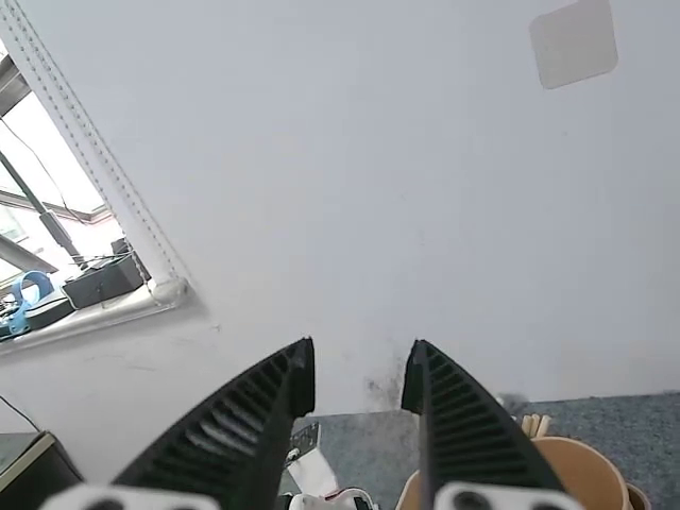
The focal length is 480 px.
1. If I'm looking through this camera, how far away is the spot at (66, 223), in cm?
96.6 centimeters.
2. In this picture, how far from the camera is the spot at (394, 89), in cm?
44.4 centimeters.
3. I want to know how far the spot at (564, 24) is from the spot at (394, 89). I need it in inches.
5.8 inches.
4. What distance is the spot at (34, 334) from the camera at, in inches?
33.4 inches.
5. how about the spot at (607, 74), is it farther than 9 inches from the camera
Yes.
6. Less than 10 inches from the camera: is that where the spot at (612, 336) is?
No.
